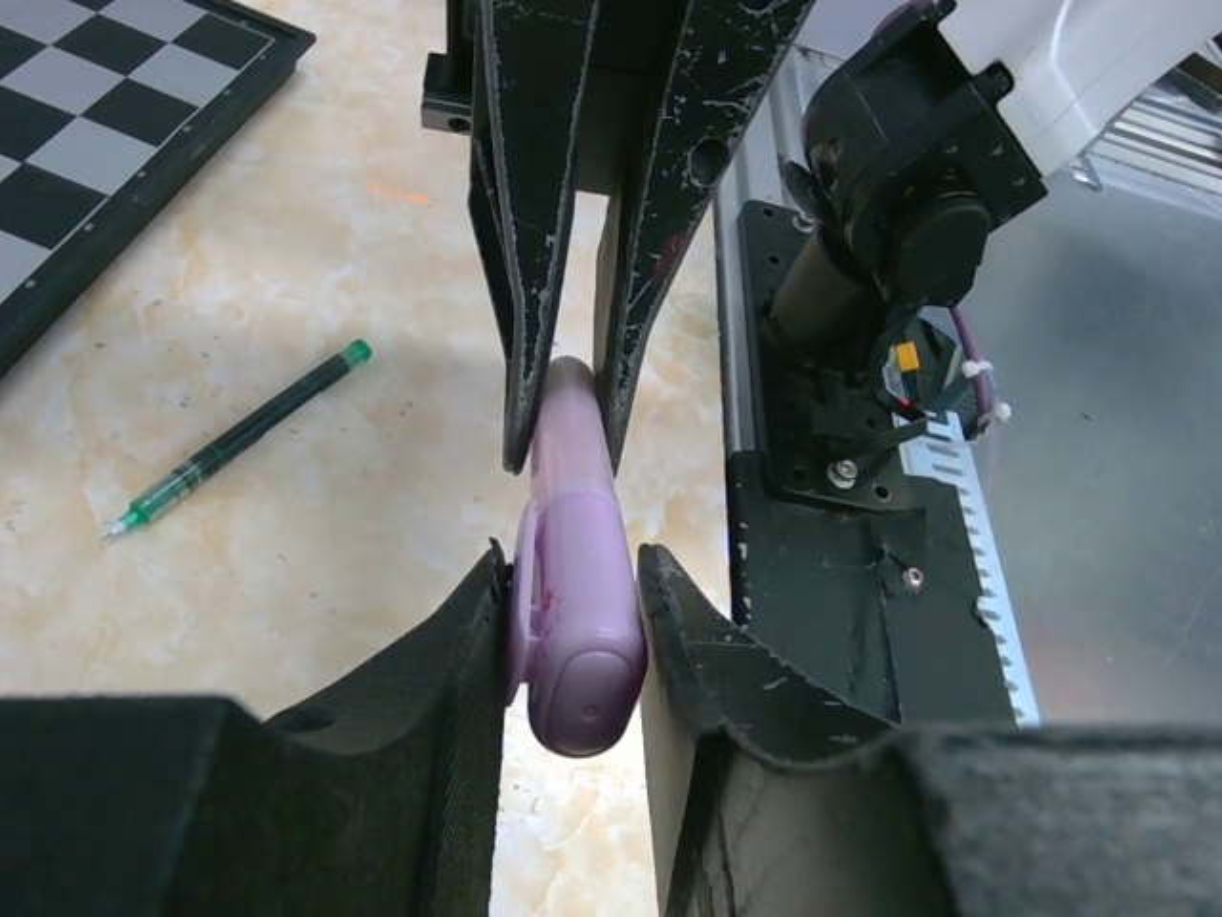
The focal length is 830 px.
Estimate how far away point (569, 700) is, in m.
0.108
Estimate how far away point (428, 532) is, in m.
0.310
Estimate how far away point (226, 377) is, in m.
0.322
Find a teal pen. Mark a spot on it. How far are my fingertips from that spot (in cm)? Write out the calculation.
Where the fingertips would meet: pixel (578, 566), depth ≈ 14.9 cm
Teal pen: pixel (247, 430), depth ≈ 30.4 cm
Forward = object depth - fingertip depth = 30.4 - 14.9 = 15.5 cm
Right of the fingertips ≈ -12.3 cm
Down from the fingertips ≈ -3.0 cm
Distance = √(forward² + right² + down²) = √(15.5² + (-12.3)² + (-3.0)²) = 20.0 cm
